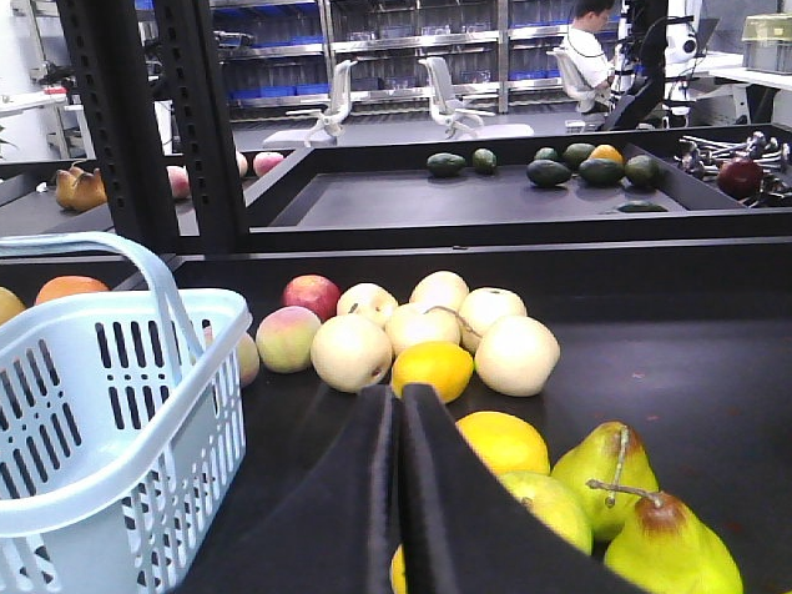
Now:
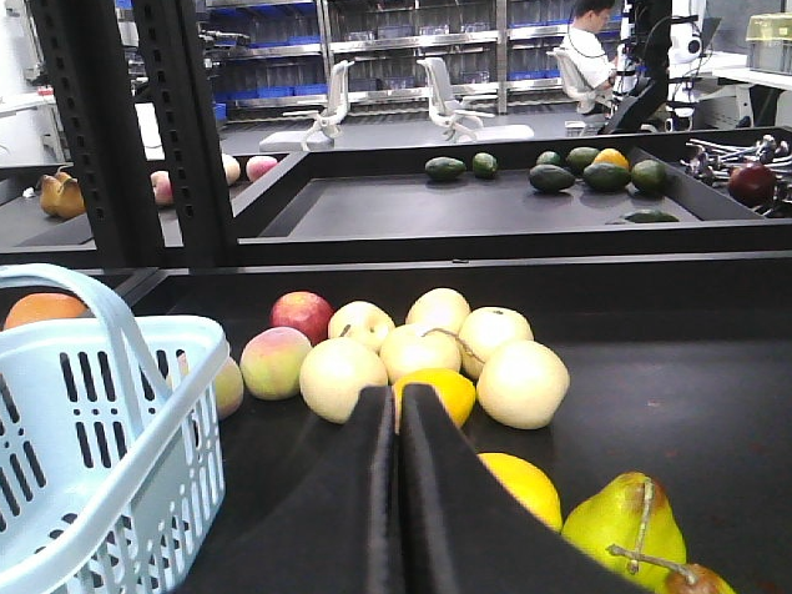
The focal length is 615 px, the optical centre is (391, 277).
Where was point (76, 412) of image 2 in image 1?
[110, 377]
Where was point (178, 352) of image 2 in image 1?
[204, 322]
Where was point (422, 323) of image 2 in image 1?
[424, 302]
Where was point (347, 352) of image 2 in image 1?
[354, 327]
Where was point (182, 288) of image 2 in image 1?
[198, 273]
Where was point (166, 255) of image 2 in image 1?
[182, 243]
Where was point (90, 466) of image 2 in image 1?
[121, 427]
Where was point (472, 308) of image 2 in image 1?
[470, 289]
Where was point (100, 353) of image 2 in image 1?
[132, 323]
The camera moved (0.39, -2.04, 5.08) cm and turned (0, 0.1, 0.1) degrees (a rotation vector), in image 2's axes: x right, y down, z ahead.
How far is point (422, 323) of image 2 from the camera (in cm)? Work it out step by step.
Match in image 1: (424, 302)
Lens distortion: small
Without the rotation = (424, 302) rotated by (0, -0.1, -0.1) degrees = (423, 302)
Parallax in y = 302 - 323 = -21 px
Pixels from centre = 302 - 277 = 25 px
Depth = (focal length * move down - pixels from centre * move ahead) / parallax = (615 * (-2.04) - 25 * 5.08) / (-21) = (-1254.6 - 127) / (-21) = -1381.6 / (-21) = 65.8 cm
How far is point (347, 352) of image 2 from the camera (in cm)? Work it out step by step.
Match in image 1: (354, 327)
Lens distortion: small
Without the rotation = (354, 327) rotated by (0, -0.1, -0.1) degrees = (353, 327)
Parallax in y = 327 - 352 = -25 px
Pixels from centre = 327 - 277 = 50 px
Depth = (focal length * move down - pixels from centre * move ahead) / parallax = (615 * (-2.04) - 50 * 5.08) / (-25) = (-1254.6 - 254) / (-25) = -1508.6 / (-25) = 60.3 cm
